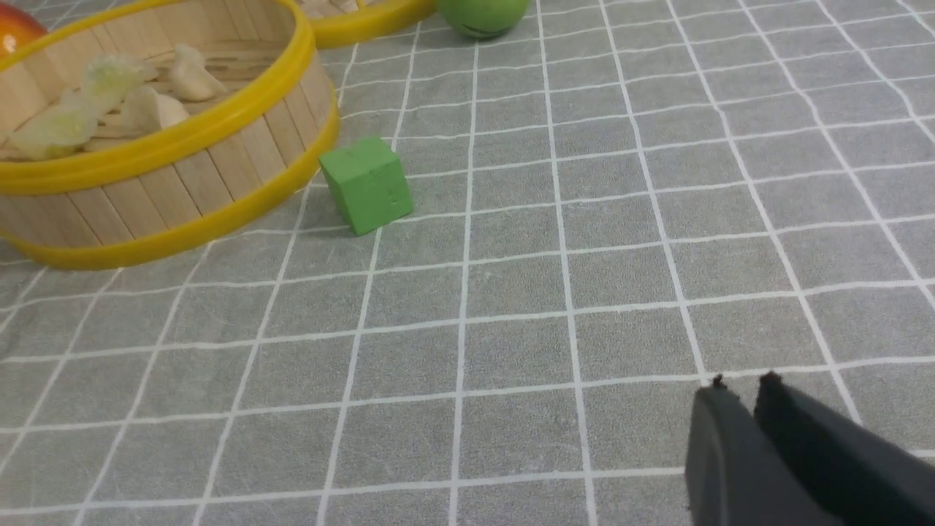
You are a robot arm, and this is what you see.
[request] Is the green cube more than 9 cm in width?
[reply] no
